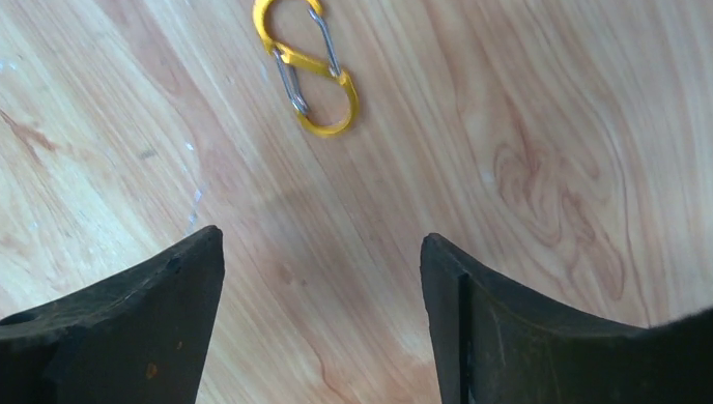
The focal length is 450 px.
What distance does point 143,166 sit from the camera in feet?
0.547

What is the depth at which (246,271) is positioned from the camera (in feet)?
0.607

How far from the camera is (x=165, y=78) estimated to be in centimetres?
15.2

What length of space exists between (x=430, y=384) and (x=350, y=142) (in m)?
0.120

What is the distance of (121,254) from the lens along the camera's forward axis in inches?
7.25

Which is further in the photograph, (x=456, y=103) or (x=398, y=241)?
(x=398, y=241)

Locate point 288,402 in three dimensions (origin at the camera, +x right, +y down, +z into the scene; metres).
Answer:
(-0.033, 0.096, 0.216)

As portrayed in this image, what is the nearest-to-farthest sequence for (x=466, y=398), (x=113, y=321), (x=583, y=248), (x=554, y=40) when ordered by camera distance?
(x=113, y=321) < (x=466, y=398) < (x=554, y=40) < (x=583, y=248)

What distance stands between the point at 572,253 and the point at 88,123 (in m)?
0.190

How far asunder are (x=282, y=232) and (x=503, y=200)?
85mm

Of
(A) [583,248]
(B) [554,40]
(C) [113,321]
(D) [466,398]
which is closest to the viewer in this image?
(C) [113,321]

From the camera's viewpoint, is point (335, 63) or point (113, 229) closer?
point (335, 63)

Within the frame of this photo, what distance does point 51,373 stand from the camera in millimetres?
60

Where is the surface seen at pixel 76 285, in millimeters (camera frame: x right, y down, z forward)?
(-124, 37, 192)

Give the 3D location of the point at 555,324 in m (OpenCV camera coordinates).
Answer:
(0.030, 0.018, 0.068)

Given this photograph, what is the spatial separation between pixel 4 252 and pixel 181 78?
118 mm

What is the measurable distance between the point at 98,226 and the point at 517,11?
17.6 centimetres

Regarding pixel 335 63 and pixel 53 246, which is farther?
pixel 53 246

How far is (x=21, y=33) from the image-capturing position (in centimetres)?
14.7

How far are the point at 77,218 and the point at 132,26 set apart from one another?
0.273ft

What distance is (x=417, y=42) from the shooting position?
14.4 cm

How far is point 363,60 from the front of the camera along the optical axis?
14.7 centimetres

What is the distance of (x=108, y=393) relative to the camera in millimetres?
75
